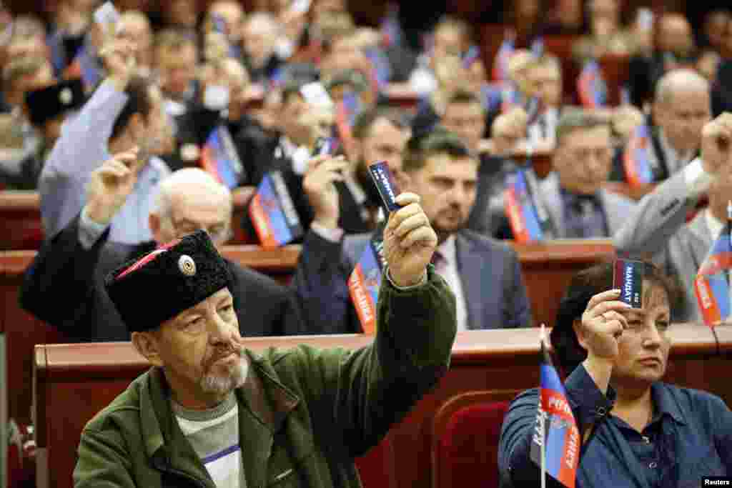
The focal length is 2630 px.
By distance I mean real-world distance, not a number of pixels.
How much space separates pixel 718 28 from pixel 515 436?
17.9 meters

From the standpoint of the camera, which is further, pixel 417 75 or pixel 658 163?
pixel 417 75

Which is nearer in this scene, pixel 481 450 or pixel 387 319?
pixel 387 319

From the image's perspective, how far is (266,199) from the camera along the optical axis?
32.9 ft

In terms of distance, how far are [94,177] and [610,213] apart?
422cm

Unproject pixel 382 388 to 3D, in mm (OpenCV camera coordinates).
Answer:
(33, 293, 5328)

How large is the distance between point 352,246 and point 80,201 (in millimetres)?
1146

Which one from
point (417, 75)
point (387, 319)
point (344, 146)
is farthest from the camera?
point (417, 75)

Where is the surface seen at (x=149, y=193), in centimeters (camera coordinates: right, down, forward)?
(-87, -20, 1056)

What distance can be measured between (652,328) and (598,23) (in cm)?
1693

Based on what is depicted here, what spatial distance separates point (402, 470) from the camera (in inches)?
264

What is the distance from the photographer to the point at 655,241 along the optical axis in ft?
28.2

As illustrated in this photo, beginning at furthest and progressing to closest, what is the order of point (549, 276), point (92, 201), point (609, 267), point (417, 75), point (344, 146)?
point (417, 75) > point (344, 146) > point (549, 276) > point (92, 201) > point (609, 267)

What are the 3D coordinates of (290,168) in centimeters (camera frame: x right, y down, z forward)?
(-32, -32, 1099)

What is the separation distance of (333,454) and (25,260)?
12.4ft

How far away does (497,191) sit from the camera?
39.4 ft

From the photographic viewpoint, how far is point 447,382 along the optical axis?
683cm

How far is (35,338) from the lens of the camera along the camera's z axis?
8.98 meters

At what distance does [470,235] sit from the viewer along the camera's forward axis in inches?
355

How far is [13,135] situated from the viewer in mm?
14508

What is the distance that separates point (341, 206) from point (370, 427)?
563 cm

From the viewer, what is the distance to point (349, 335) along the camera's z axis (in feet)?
23.1

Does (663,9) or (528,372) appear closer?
(528,372)
